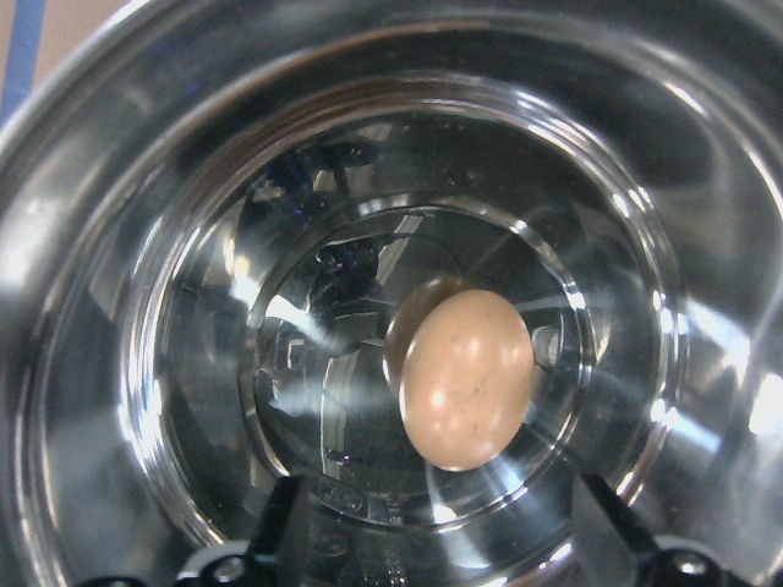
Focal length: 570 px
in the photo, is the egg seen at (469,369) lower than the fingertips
no
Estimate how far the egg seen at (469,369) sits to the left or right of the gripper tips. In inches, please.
right: 0.5 in
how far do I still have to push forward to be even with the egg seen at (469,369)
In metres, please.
0.028 m
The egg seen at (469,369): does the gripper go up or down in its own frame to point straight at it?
up
